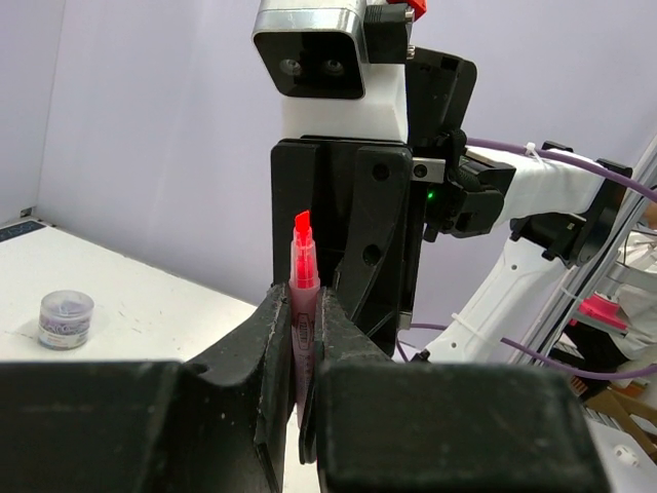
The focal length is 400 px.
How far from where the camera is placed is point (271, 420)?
9.4cm

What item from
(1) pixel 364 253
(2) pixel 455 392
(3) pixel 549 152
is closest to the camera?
(2) pixel 455 392

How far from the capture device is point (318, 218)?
0.182 meters

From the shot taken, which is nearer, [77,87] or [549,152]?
[549,152]

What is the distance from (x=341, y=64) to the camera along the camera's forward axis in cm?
15.8

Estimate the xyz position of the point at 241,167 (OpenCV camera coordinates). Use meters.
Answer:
(-0.150, -0.156, 0.763)

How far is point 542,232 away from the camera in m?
0.461

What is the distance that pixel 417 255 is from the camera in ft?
0.660

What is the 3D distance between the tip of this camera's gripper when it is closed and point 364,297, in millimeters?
27

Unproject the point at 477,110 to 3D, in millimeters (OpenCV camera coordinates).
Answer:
(264, -236, 675)

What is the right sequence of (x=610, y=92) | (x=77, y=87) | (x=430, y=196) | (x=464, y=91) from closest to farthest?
(x=464, y=91)
(x=430, y=196)
(x=610, y=92)
(x=77, y=87)

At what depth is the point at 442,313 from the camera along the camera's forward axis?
813 millimetres

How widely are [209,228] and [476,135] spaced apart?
1.720 ft

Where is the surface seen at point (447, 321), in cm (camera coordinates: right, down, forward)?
(25.7, 14.6, 81.9)

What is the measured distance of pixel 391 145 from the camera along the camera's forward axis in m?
0.171

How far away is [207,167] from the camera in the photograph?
76.8 cm

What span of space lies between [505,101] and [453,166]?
1.618ft

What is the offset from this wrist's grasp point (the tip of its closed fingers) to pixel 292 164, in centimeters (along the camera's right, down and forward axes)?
(-0.7, -5.3, 2.2)

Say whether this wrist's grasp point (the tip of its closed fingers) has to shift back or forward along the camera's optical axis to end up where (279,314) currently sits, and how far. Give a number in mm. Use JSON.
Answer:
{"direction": "back", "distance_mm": 36}

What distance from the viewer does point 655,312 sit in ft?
3.974

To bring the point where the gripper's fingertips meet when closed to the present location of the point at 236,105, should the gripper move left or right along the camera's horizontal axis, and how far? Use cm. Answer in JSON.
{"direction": "left", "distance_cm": 14.8}

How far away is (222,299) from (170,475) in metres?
0.739

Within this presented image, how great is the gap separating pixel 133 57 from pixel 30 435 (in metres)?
0.843

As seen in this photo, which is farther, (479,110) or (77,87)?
(77,87)

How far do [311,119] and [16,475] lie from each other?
6.81 inches

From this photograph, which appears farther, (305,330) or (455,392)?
(305,330)

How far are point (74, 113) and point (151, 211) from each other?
22.9 centimetres
